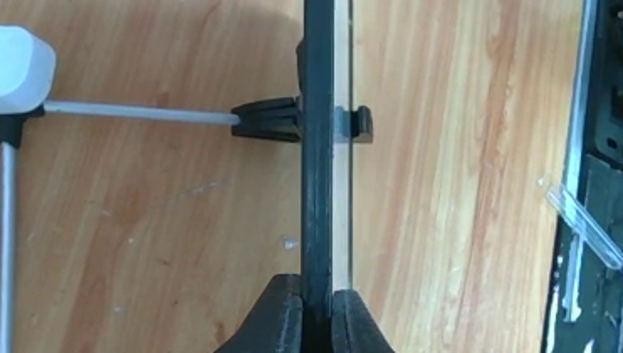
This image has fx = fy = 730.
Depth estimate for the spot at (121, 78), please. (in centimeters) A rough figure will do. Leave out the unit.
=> 32
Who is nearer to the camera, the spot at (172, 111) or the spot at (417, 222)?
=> spot at (172, 111)
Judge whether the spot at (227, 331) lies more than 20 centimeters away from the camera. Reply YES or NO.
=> YES
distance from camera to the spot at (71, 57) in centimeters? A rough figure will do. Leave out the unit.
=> 31
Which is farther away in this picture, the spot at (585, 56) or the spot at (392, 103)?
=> spot at (585, 56)
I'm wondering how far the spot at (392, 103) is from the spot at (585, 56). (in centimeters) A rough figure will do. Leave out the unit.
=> 18
